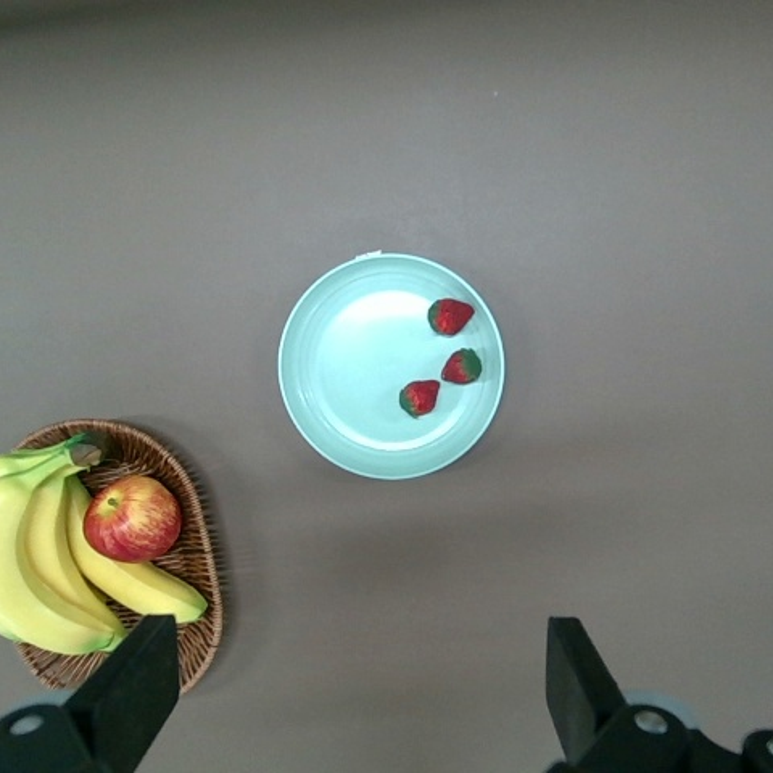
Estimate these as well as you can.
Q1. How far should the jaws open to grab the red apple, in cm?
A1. 7.7 cm

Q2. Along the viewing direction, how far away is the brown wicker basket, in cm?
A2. 57.4 cm

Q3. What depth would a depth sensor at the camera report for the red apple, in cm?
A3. 51.5 cm

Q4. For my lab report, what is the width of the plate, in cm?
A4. 19.9 cm

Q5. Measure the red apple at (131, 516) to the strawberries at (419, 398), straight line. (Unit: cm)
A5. 26.0 cm

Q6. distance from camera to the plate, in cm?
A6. 56.4 cm

